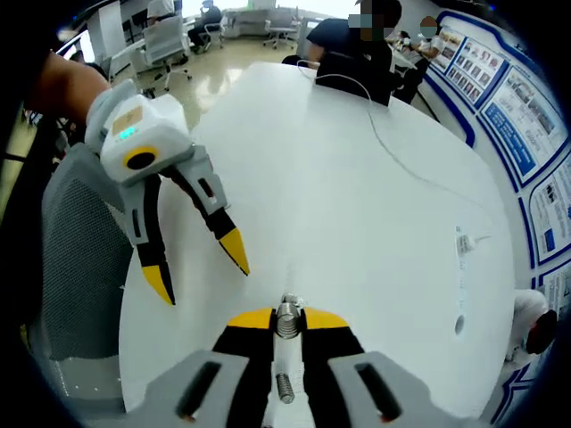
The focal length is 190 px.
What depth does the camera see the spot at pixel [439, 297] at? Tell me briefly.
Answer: 23.4 cm.
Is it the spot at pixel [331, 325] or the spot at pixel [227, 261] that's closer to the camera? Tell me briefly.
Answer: The spot at pixel [331, 325] is in front.
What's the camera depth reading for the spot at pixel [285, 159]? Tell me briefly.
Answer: The depth is 29.4 cm.
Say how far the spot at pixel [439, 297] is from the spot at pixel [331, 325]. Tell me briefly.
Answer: About 30.4 cm apart.
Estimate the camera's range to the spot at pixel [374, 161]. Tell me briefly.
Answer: The camera is 32.2 cm from the spot at pixel [374, 161].
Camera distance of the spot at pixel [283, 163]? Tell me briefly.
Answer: It's roughly 28.9 cm from the lens.
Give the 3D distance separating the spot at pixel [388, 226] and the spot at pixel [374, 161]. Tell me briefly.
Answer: It comes to 13.3 cm.
